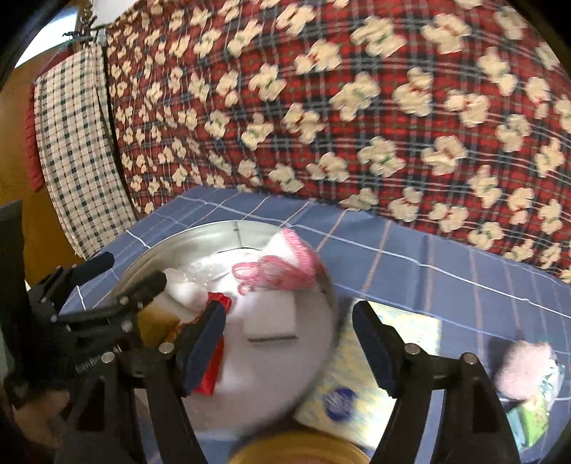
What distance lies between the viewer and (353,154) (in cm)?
33.6

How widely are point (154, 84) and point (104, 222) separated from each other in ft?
2.198

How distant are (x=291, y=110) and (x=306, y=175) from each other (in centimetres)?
13.0

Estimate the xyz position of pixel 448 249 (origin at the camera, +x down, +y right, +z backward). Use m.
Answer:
(0.006, 0.283, -0.311)

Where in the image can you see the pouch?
(210,371)

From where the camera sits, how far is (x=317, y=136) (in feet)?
1.122

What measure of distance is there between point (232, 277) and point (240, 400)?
16.4 centimetres

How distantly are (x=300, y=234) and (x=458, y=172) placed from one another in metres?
0.293

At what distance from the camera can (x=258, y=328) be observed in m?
0.205

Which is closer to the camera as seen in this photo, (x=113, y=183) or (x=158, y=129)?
(x=158, y=129)

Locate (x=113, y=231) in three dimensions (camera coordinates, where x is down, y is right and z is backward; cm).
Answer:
(-6.7, -81.3, -78.2)

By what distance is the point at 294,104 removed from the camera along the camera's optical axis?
31.6 centimetres

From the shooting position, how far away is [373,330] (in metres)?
0.085

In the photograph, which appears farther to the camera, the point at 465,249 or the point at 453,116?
the point at 465,249

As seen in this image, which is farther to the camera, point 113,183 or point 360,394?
point 113,183

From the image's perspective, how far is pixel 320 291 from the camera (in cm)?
22.9

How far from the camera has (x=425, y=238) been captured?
33.8cm

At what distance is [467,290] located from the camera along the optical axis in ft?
0.783
